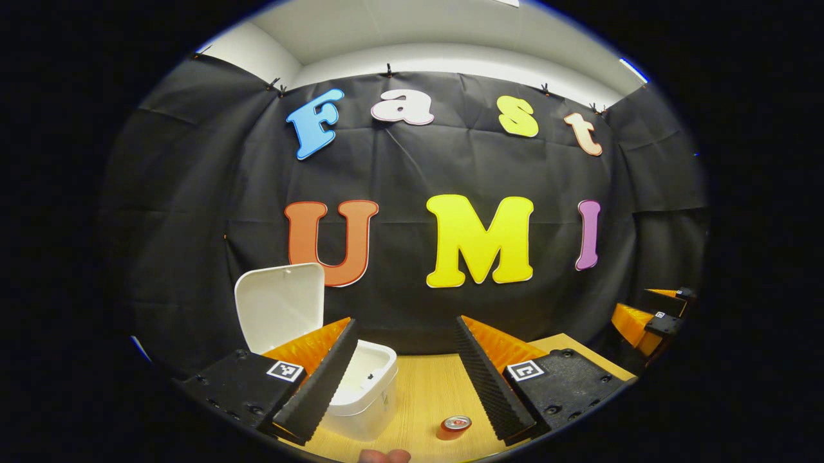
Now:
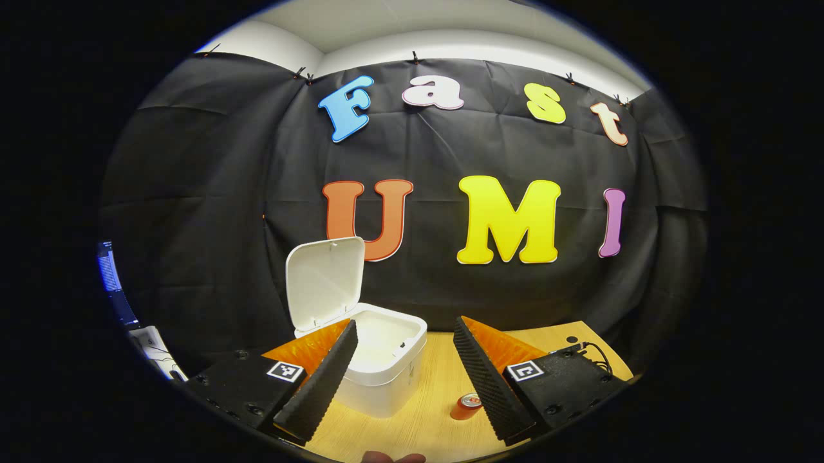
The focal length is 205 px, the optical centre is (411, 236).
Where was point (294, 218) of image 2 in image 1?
[256, 240]
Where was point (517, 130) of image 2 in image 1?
[488, 146]
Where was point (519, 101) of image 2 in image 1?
[491, 115]
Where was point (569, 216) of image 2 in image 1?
[543, 232]
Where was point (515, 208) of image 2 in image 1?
[486, 227]
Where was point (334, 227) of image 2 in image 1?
[296, 250]
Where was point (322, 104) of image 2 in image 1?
[290, 118]
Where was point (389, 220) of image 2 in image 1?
[353, 244]
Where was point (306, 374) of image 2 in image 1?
on the gripper
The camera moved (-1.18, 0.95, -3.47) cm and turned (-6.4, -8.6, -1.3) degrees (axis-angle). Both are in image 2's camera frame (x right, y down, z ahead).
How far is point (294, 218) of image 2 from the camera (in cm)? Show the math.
Match in image 1: (256, 240)
Lens distortion: too large to triangulate
Estimated depth ≈ 64.5 cm
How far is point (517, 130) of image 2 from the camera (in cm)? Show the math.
Match in image 1: (488, 146)
Lens distortion: too large to triangulate
Estimated depth ≈ 54.4 cm
